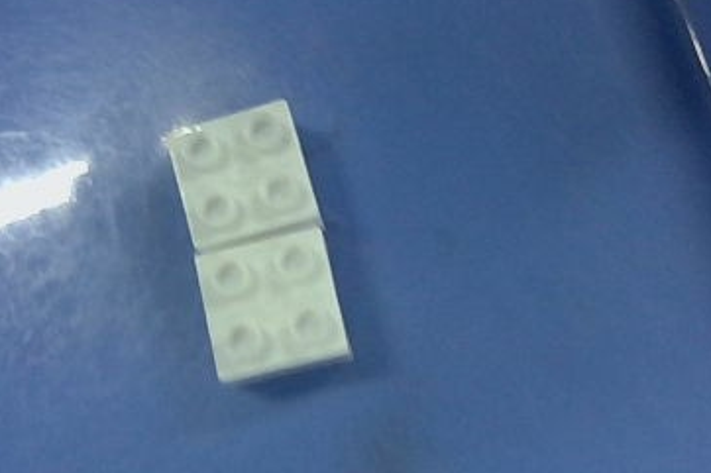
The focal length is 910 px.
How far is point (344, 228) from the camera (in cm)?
24.3
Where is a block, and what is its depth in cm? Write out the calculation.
Pixel: (272, 307)
Edge pixels: (257, 242), (285, 370)
Apparent size = sqrt((285 - 257)^2 + (370 - 242)^2) = 131 px
Actual size: about 3.2 cm
Depth = focal length * actual size / apparent size = 910 * 3.2 / 131 = 22.2 cm
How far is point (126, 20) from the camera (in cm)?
25.9
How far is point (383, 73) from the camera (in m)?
0.252
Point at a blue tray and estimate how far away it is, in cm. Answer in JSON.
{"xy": [651, 291], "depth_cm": 23.5}
